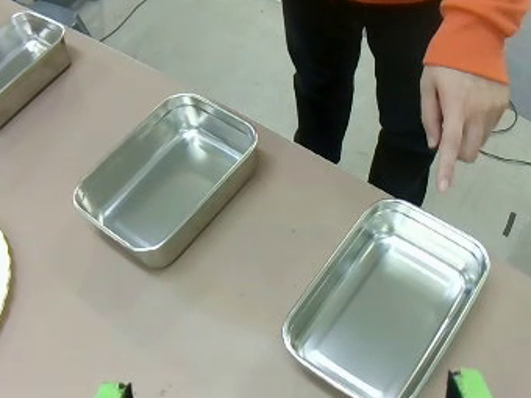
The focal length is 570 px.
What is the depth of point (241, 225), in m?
0.580
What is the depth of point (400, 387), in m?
0.479
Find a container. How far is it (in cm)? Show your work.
Pixel: (175, 170)
Edges: (112, 239), (227, 111)
Size in pixels = √((227 - 112)² + (239 - 111)²) = 172 px
Actual size ≈ 18.4 cm
Depth = focal length × actual size / size in pixels = 570 × 18.4 / 172 = 61.0 cm
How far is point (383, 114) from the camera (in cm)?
112.8
